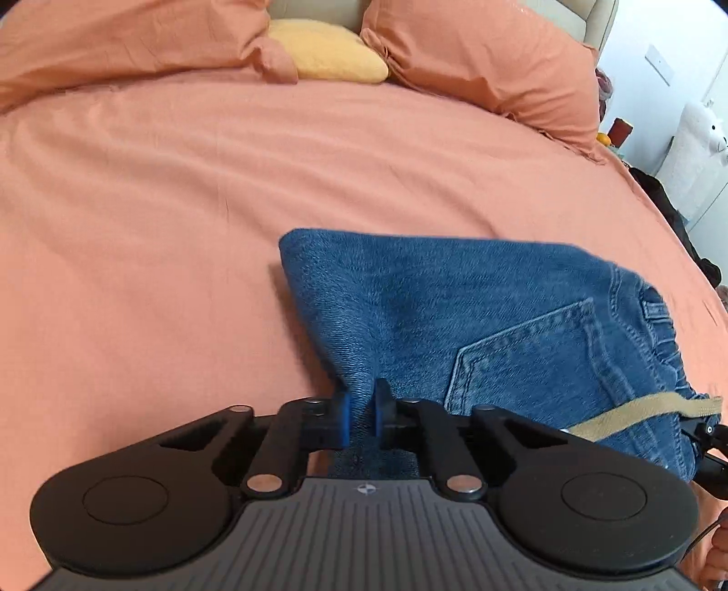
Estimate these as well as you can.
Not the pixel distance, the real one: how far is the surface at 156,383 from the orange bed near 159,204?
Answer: 15.6cm
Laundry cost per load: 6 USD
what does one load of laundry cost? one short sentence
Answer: One load of laundry costs 6 USD.
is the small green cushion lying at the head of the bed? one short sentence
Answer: There's a small cushion at the head of the bed, but it's yellow, not green.
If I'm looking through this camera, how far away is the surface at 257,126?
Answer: 32.3cm
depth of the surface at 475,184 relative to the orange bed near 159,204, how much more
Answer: 12.7cm
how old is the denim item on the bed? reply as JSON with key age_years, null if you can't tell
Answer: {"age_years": null}
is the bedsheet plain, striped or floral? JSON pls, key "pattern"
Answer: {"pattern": "plain"}
